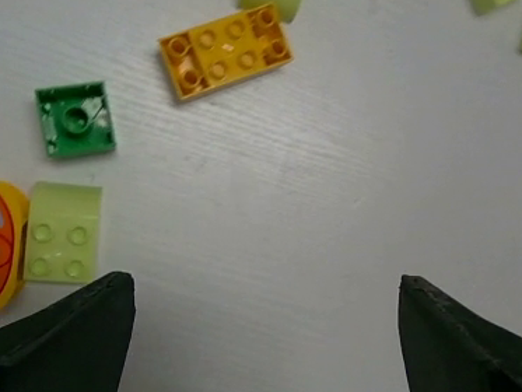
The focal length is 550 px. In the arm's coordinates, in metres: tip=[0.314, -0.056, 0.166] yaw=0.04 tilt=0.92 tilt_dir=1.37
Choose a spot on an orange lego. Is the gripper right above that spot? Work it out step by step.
Orange lego: at (226, 51)
Spot straight below the gripper: (188, 256)
Offset right in the image: about 0.015 m
Offset up in the image: about 0.104 m
Image right, in the arm's axes = (cos(yaw), sin(yaw)) = (cos(0.04), sin(0.04)) = (0.999, 0.040)
Image up, in the arm's axes = (-sin(yaw), cos(yaw)) = (-0.040, 0.999)
Move = offset right * image right + offset up * image up = 0.015 * (0.999, 0.040) + 0.104 * (-0.040, 0.999) = (0.011, 0.104) m
Target = tip + move = (0.314, -0.056) + (0.011, 0.104) = (0.325, 0.048) m
Length of the move = sqrt(0.011^2 + 0.104^2) = 0.105 m
Lined up (within 0.02 m)? 0.105 >= 0.02, so no
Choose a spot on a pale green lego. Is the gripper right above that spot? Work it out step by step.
Pale green lego: at (63, 233)
Spot straight below the gripper: (188, 256)
Offset right in the image: about -0.063 m
Offset up in the image: about 0.013 m
Image right, in the arm's axes = (cos(yaw), sin(yaw)) = (cos(0.04), sin(0.04)) = (0.999, 0.040)
Image up, in the arm's axes = (-sin(yaw), cos(yaw)) = (-0.040, 0.999)
Move = offset right * image right + offset up * image up = -0.063 * (0.999, 0.040) + 0.013 * (-0.040, 0.999) = (-0.063, 0.010) m
Target = tip + move = (0.314, -0.056) + (-0.063, 0.010) = (0.251, -0.046) m
Length of the move = sqrt((-0.063)^2 + 0.010^2) = 0.064 m
Lined up (within 0.02 m)? 0.064 >= 0.02, so no
